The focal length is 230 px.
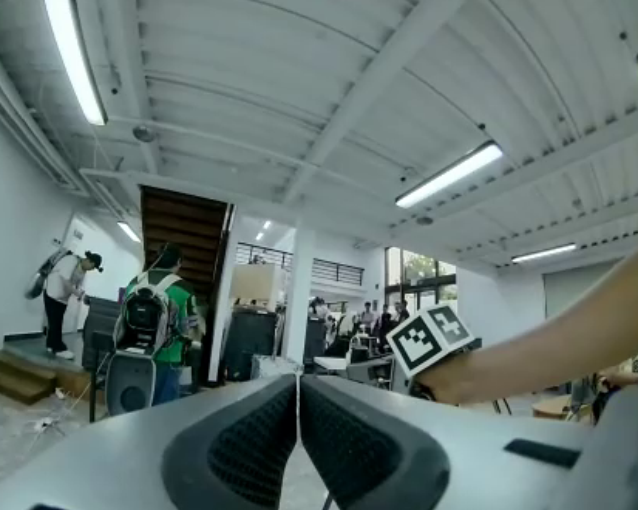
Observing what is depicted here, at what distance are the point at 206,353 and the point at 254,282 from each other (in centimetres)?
182.5

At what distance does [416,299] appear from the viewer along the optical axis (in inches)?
213.64

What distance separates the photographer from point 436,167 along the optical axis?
236.7cm

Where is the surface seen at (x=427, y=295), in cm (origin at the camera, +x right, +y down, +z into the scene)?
(261.2, 96.3, 539.4)

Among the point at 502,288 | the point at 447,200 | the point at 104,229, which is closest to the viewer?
the point at 447,200

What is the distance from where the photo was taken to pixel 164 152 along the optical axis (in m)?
2.296

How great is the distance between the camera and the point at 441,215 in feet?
9.971

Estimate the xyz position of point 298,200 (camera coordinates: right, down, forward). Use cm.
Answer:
(-27.2, -76.8, 320.4)

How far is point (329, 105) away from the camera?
1767 millimetres

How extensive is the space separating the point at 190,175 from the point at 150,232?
137.9 cm

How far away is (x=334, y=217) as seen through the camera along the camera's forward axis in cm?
342.4

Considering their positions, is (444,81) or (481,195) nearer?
(444,81)

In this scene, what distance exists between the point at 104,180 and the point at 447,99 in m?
4.081

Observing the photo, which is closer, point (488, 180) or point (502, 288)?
point (488, 180)

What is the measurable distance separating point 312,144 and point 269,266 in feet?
8.396

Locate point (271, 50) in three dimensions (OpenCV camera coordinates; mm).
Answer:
(-289, -1411, 1293)

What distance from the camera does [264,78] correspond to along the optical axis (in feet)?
4.966

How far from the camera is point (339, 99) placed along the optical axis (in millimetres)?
1700

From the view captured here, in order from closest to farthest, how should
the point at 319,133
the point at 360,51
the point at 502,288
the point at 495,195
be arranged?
the point at 360,51 → the point at 319,133 → the point at 495,195 → the point at 502,288

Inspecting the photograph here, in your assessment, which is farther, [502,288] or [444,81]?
[502,288]

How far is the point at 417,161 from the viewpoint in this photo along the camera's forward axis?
2.314 meters

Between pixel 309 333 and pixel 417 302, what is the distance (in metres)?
3.398

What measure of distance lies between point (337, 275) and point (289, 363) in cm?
310.9
